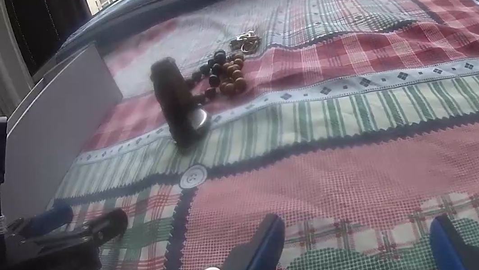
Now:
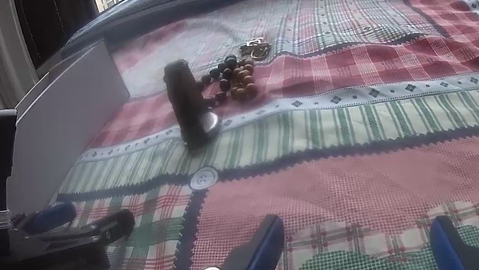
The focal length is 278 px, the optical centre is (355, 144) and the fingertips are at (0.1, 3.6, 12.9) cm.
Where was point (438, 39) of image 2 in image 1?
[431, 26]
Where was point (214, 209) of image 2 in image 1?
[202, 208]
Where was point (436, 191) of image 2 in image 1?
[429, 183]
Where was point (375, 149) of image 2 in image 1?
[365, 141]
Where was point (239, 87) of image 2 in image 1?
[229, 82]
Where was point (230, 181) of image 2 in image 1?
[218, 178]
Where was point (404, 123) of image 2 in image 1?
[396, 112]
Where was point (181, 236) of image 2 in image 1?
[171, 236]
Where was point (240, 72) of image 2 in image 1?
[229, 67]
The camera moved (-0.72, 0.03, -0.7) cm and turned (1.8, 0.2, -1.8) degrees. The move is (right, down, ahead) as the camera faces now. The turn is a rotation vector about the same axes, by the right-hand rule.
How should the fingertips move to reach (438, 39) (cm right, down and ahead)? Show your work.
Same point in image 1: (431, 26)
Lens distortion: too large to triangulate
Depth ≈ 29.6 cm
Right of the camera ≈ 9.6 cm
Down from the camera ≈ -12.1 cm
From the fingertips = (right, down, depth) − fingertips = (9.6, -12.1, 29.6) − (0.1, 3.6, 12.9) = (9.5, -15.7, 16.7) cm
Between the fingers? no
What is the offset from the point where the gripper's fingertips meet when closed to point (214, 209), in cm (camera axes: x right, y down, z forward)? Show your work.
Same point in image 1: (202, 208)
Lens distortion: too large to triangulate
Depth ≈ 15.8 cm
Right of the camera ≈ -9.1 cm
Down from the camera ≈ 4.2 cm
From the fingertips = (right, down, depth) − fingertips = (-9.1, 4.2, 15.8) − (0.1, 3.6, 12.9) = (-9.2, 0.6, 2.9) cm
Between the fingers? no
